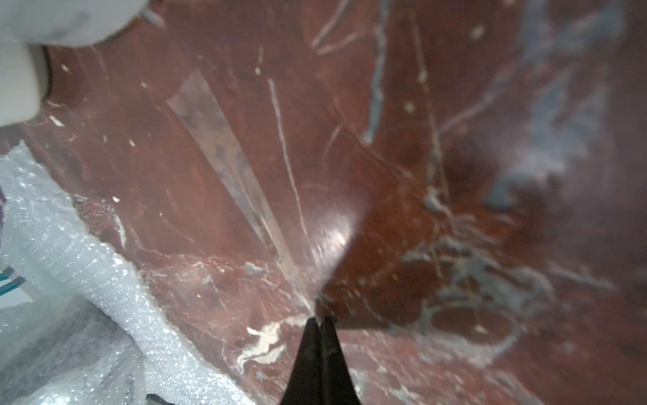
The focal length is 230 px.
[request] Can you tell me whether the spot at (x=90, y=134) or the spot at (x=140, y=264) is closer to the camera?
[reply] Measured from the camera, the closer of the spot at (x=90, y=134) and the spot at (x=140, y=264) is the spot at (x=90, y=134).
[request] Where along the depth axis is the spot at (x=281, y=393), counting from the camera? Measure in millimetres.
[reply] The camera is separated from the spot at (x=281, y=393) by 163 millimeters.
[request] Is the spot at (x=164, y=356) farther from the camera than the spot at (x=60, y=208), or is it the other way around?
[reply] Comparing how far the spot at (x=164, y=356) and the spot at (x=60, y=208) are from the camera, the farther is the spot at (x=164, y=356).
[request] Which of the spot at (x=270, y=314) and the spot at (x=377, y=334) is at the front, depth-wise?
[reply] Of the two, the spot at (x=270, y=314) and the spot at (x=377, y=334), the one nearest the camera is the spot at (x=377, y=334).
[request] Give me the direct distance from the spot at (x=90, y=134) to the spot at (x=60, y=208). Measure in millimetres.
[reply] Taking depth into account, the spot at (x=90, y=134) and the spot at (x=60, y=208) are 101 millimeters apart.
[request] Estimate the true distance between the spot at (x=270, y=314) and the spot at (x=164, y=356). Measure in millimetres.
[reply] A string stretched from the spot at (x=270, y=314) to the spot at (x=164, y=356) would measure 218 millimeters.
